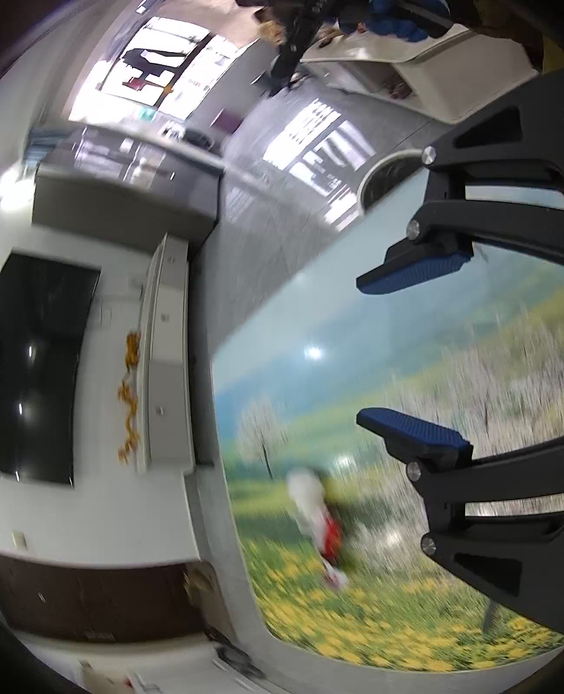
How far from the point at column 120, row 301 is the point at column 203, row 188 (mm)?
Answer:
1286
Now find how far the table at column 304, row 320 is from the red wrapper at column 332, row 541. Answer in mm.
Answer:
269
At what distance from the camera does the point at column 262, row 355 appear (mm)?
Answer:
397
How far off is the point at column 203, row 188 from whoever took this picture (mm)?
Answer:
2050
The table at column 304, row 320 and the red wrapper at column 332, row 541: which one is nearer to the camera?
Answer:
red wrapper
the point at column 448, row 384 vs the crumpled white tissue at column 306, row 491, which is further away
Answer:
crumpled white tissue at column 306, row 491
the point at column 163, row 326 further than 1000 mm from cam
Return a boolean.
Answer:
true
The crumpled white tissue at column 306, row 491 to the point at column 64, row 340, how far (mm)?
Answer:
1775
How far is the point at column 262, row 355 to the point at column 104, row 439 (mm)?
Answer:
1461
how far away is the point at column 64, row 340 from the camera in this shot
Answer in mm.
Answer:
1238
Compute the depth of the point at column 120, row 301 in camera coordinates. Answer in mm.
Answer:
1708
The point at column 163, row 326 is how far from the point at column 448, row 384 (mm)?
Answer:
1699
